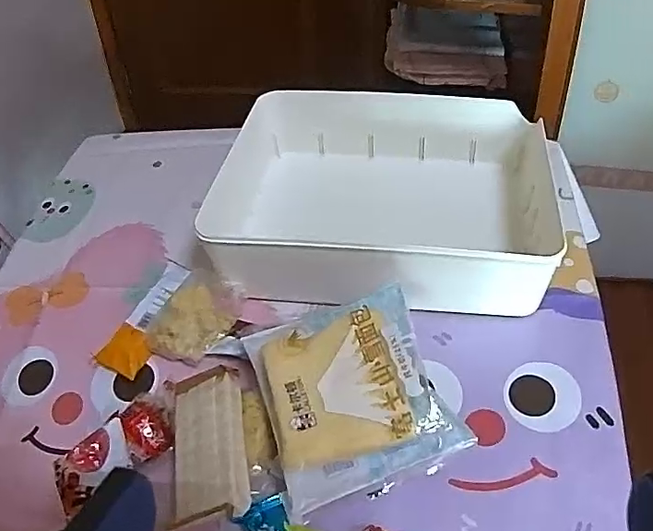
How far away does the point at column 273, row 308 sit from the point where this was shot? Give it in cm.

about 52.4 cm

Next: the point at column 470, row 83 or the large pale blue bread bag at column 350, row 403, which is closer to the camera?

the large pale blue bread bag at column 350, row 403

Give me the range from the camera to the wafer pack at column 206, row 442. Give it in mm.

about 387 mm

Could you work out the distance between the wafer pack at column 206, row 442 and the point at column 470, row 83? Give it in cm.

about 111.4 cm

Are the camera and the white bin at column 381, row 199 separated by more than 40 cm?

yes

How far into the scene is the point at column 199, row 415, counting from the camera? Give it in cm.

about 40.9 cm

